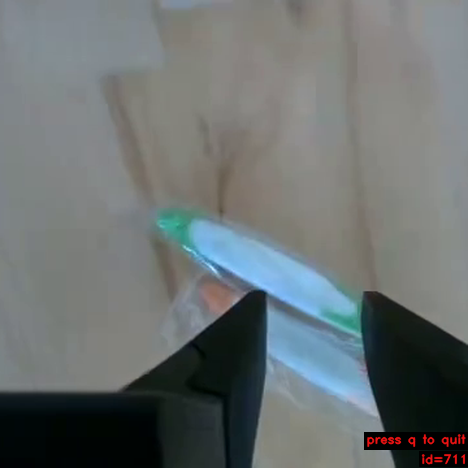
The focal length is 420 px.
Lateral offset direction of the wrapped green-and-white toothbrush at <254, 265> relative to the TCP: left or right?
Left.
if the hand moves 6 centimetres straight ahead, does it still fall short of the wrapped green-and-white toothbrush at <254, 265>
No.
